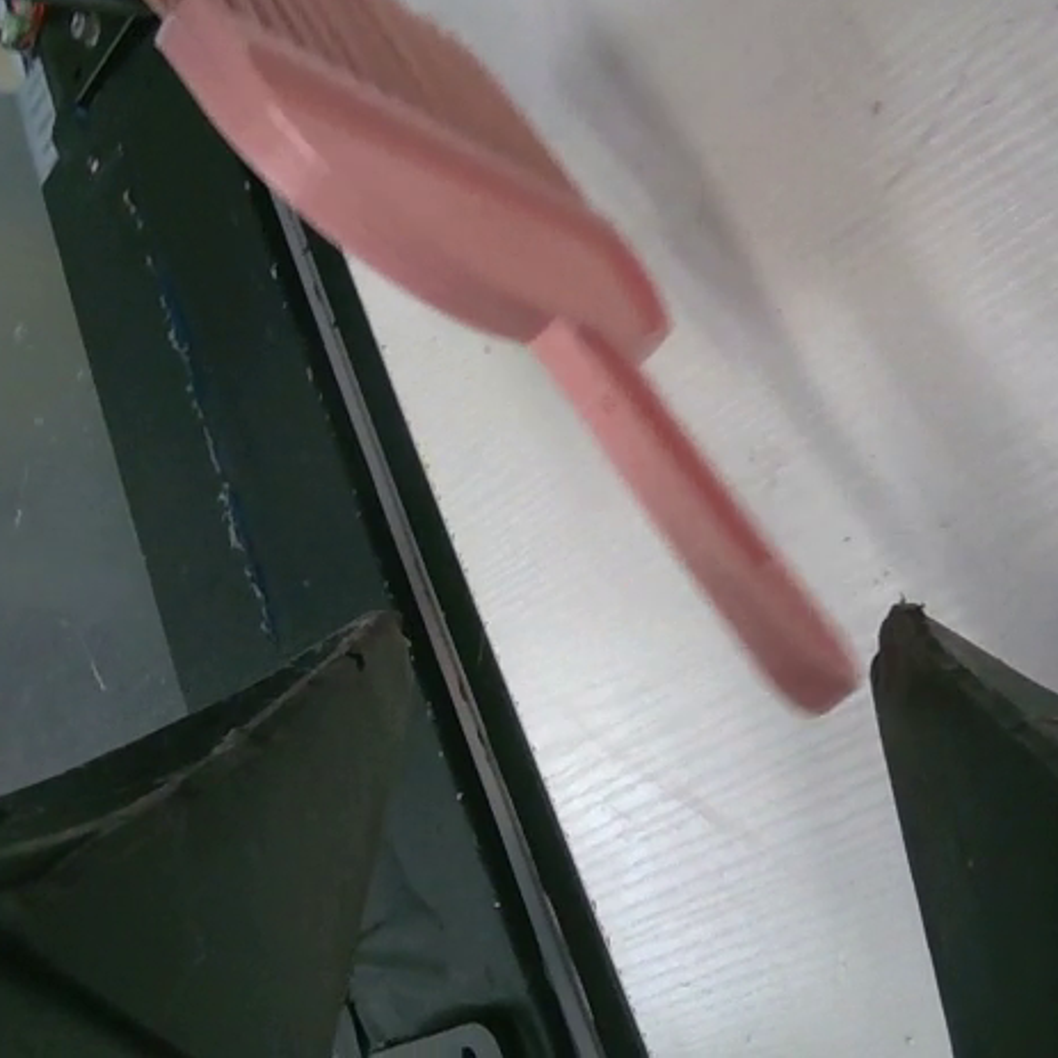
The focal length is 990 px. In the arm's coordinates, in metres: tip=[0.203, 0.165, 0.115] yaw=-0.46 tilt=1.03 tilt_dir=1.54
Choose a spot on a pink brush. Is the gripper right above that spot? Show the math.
Pink brush: pixel (366, 115)
Going straight down, the gripper lands at: (724, 622)
Error right in the image: about -0.040 m
Error up in the image: about 0.082 m
Image right, in the arm's axes = (cos(yaw), sin(yaw)) = (cos(-0.46), sin(-0.46)) = (0.896, -0.444)
Image up, in the arm's axes = (-sin(yaw), cos(yaw)) = (0.444, 0.896)
Move = error right * image right + error up * image up = -0.040 * (0.896, -0.444) + 0.082 * (0.444, 0.896) = (0.001, 0.091) m
New position = tip + move = (0.203, 0.165) + (0.001, 0.091) = (0.204, 0.256) m
Length of the move = sqrt(0.001^2 + 0.091^2) = 0.091 m
Lined up (within 0.02 m)? 0.091 >= 0.02, so no
